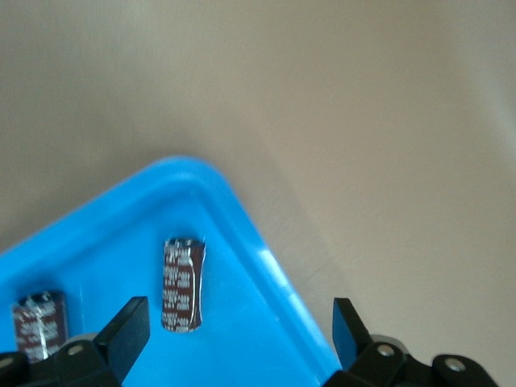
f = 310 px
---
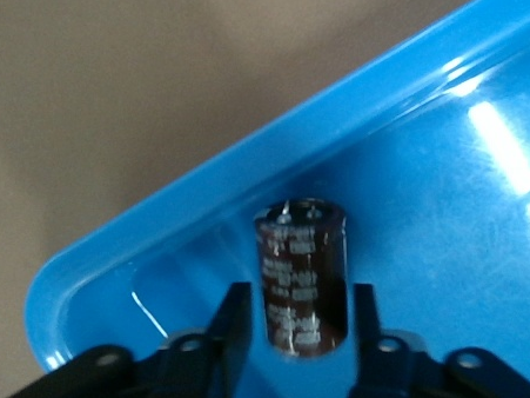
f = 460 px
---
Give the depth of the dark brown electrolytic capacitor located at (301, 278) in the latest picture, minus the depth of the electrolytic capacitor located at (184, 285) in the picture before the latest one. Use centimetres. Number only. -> -8.4
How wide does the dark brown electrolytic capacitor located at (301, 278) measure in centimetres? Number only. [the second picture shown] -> 2.6
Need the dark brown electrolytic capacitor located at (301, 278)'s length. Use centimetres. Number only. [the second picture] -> 4.9
